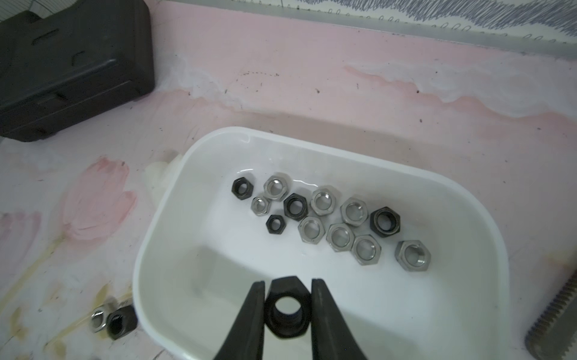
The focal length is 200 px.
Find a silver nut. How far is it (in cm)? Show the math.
Pixel: (411, 253)
Edge pixels: (395, 255), (431, 255)
Size in pixels = 431 - 395 = 36 px
True size ≈ 3.0 cm
Depth = focal length · true size / size in pixels = 200 · 3.0 / 36 = 16.7 cm
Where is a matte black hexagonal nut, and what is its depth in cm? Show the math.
Pixel: (243, 191)
Edge pixels: (234, 181), (251, 196)
Size in pixels = √((251 - 234)² + (196 - 181)²) = 23 px
True size ≈ 2.5 cm
Depth = focal length · true size / size in pixels = 200 · 2.5 / 23 = 21.7 cm
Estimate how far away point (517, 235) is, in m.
0.17
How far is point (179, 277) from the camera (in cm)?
19.7
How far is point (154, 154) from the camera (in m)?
0.27
